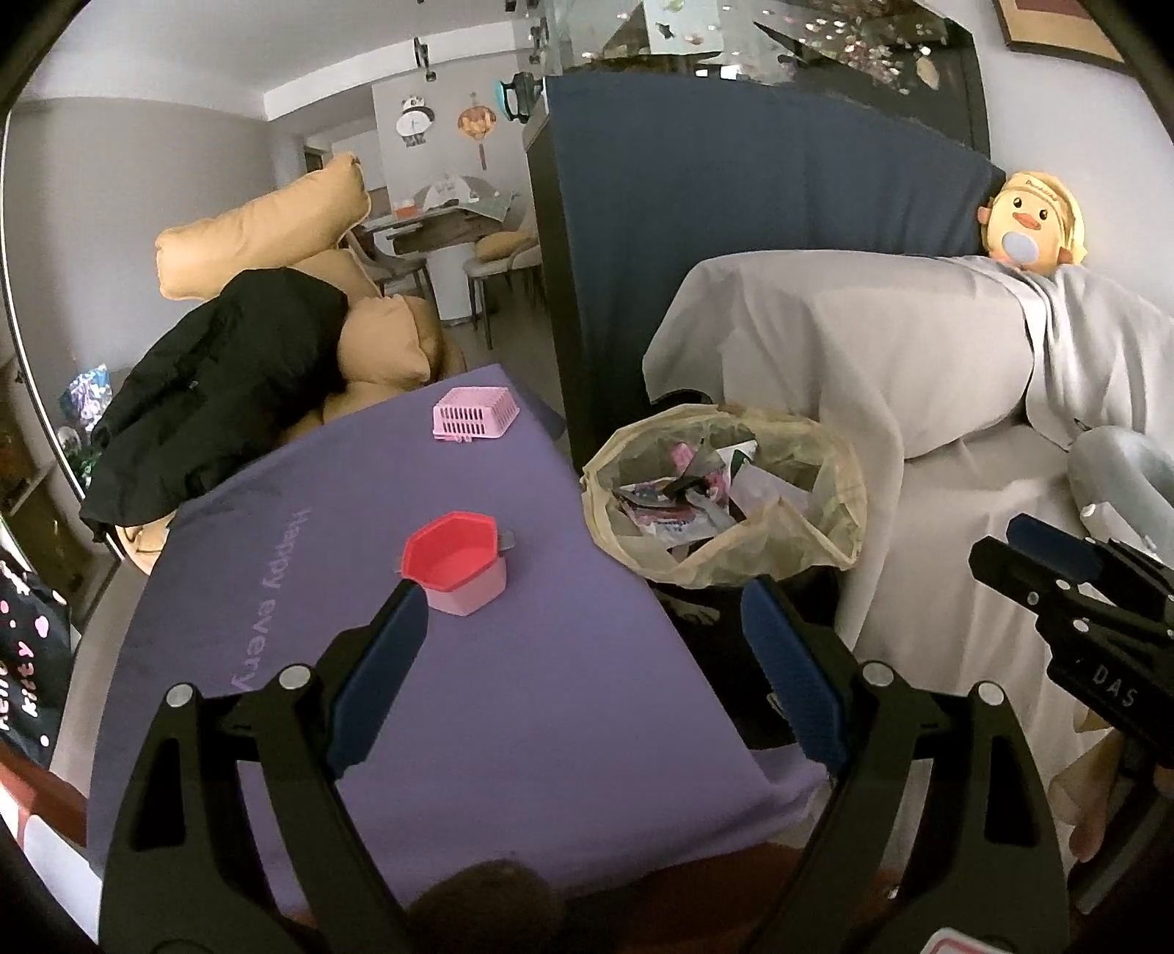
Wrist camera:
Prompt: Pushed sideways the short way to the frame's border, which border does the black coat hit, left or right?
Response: left

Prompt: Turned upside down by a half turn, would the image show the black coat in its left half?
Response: no

